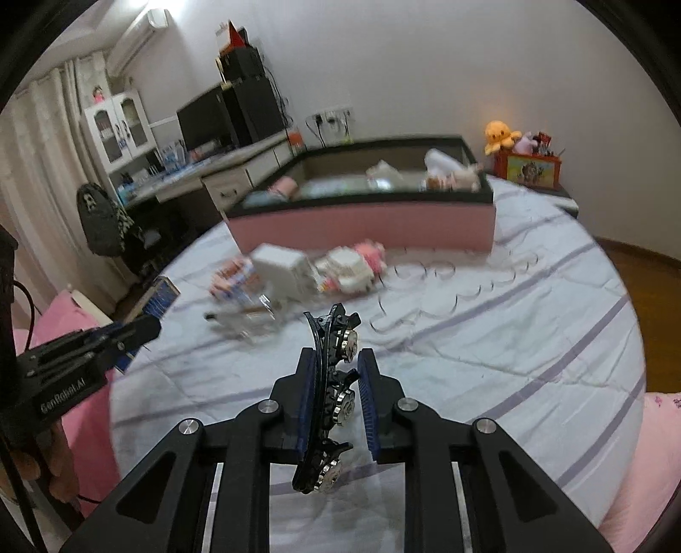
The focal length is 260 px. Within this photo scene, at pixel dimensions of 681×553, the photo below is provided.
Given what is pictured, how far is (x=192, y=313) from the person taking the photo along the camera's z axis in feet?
0.769

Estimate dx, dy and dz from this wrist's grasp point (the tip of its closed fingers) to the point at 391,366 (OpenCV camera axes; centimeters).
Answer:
(3.3, 0.8, 2.0)

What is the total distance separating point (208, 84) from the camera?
47.61 inches

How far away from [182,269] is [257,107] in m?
1.193

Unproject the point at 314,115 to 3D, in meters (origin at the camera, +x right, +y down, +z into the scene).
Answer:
(-0.114, -0.976, 1.222)

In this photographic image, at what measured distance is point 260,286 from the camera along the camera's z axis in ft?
0.726

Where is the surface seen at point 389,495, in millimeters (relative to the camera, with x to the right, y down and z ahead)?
(26, 96, 94)

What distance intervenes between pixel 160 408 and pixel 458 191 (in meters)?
0.289

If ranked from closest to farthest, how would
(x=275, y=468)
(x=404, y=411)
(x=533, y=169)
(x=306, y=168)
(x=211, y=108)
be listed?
(x=404, y=411)
(x=275, y=468)
(x=306, y=168)
(x=533, y=169)
(x=211, y=108)

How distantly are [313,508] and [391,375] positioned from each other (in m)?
0.087

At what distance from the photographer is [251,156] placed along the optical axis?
1052mm

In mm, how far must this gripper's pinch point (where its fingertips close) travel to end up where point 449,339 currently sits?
74

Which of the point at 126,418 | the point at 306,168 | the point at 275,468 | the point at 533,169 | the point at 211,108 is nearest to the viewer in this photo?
the point at 275,468

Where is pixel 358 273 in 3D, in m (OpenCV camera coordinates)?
(0.017, -0.013, 0.194)

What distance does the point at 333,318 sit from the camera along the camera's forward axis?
0.432 feet

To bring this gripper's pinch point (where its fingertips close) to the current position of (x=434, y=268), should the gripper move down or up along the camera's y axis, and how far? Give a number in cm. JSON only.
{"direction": "up", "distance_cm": 5.5}

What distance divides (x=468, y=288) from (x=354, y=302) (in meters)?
0.087

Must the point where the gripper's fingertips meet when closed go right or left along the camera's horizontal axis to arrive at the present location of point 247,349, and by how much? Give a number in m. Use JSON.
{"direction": "left", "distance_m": 0.066}

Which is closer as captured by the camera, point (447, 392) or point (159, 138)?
point (447, 392)

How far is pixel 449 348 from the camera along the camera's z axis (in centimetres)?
14.7

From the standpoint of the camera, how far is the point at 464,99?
0.892 m

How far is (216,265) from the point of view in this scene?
29.1 centimetres

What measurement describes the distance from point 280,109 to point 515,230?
1501mm

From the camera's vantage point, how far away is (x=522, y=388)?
11.2cm

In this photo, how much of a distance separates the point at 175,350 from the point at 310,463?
0.574ft

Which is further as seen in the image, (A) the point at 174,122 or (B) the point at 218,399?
(A) the point at 174,122

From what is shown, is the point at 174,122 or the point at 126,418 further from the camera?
the point at 174,122
